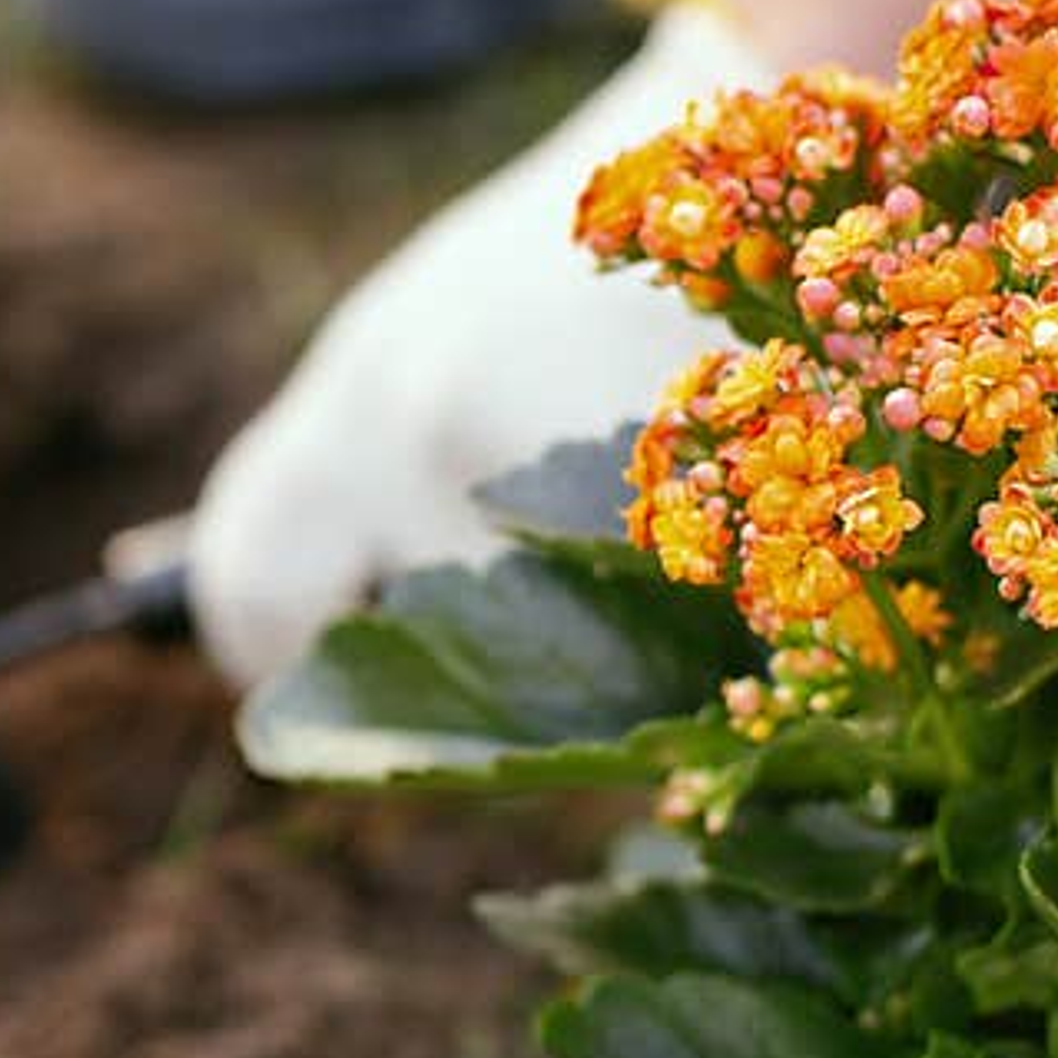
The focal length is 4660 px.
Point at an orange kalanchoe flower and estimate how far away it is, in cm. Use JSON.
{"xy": [1023, 353], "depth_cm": 57.1}
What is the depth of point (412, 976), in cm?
88.8
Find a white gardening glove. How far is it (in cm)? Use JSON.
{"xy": [449, 376], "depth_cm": 84.5}
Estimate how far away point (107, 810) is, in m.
0.97
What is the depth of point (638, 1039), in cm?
64.4
